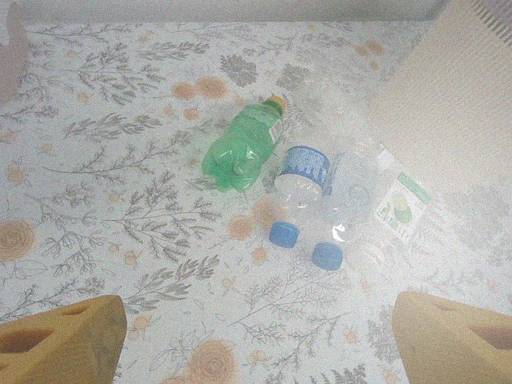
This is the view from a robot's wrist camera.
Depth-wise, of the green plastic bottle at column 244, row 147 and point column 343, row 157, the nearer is the green plastic bottle at column 244, row 147.
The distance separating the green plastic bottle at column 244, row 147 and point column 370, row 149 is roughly 19.5 cm.
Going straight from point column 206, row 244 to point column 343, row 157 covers 19.4 cm.
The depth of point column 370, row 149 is 42.4 cm.
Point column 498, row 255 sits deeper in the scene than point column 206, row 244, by 12.4 cm.
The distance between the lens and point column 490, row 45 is 32.2 cm.
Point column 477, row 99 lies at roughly 36.1 cm from the camera.
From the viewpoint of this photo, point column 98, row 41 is 41.1 cm away.
